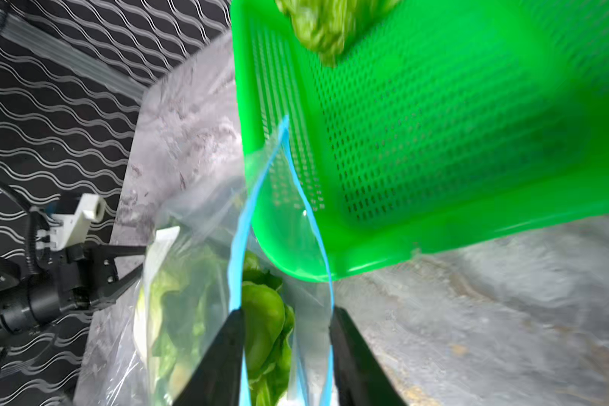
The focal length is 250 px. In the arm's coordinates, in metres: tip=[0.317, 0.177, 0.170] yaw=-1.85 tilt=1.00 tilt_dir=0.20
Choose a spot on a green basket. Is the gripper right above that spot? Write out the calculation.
Green basket: at (480, 125)
Spot straight below the gripper: (402, 306)
Error right in the picture: about 0.083 m
Error up in the picture: about 0.129 m
Picture right, in the arm's axes = (cos(yaw), sin(yaw)) = (cos(-1.85), sin(-1.85)) = (-0.276, -0.961)
Picture up, in the arm's axes = (-sin(yaw), cos(yaw)) = (0.961, -0.276)
Move = error right * picture right + error up * picture up = 0.083 * (-0.276, -0.961) + 0.129 * (0.961, -0.276) = (0.101, -0.115) m
New position = tip + move = (0.317, 0.177) + (0.101, -0.115) = (0.418, 0.062) m
Distance to move = sqrt(0.101^2 + (-0.115)^2) = 0.153 m
Lined up (within 0.02 m)? 0.153 >= 0.02, so no
